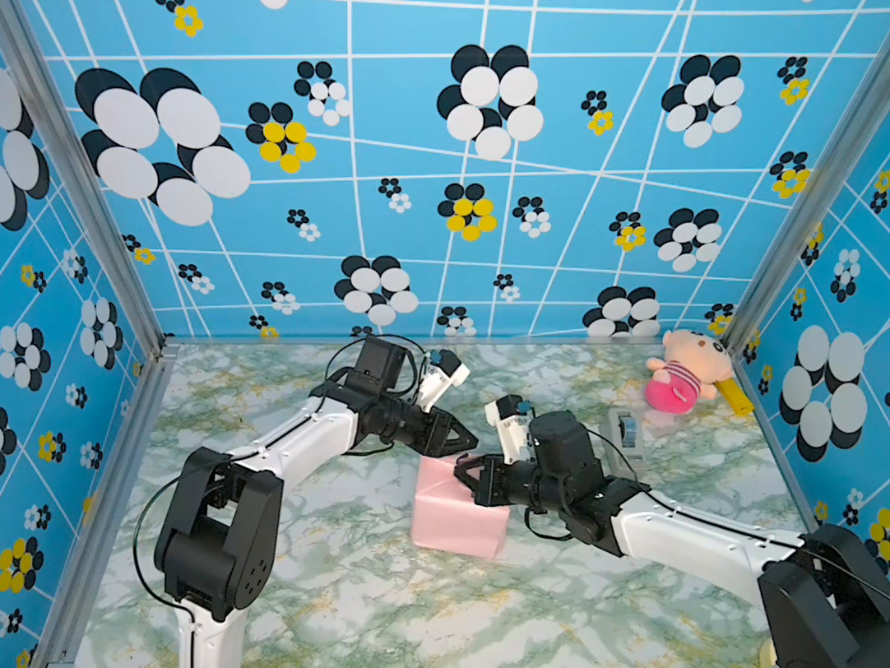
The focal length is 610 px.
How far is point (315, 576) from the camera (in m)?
0.92
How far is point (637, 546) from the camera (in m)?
0.63
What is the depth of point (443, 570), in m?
0.93
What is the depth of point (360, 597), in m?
0.90
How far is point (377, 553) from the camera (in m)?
0.94
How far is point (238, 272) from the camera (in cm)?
115.4
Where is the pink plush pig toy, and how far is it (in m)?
(692, 366), 1.095 m
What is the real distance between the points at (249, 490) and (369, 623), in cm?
43.3
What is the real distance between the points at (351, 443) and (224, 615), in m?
0.24
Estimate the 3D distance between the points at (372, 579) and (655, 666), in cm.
41.5
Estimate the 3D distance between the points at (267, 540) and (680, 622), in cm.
64.4
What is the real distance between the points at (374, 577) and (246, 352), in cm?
54.1
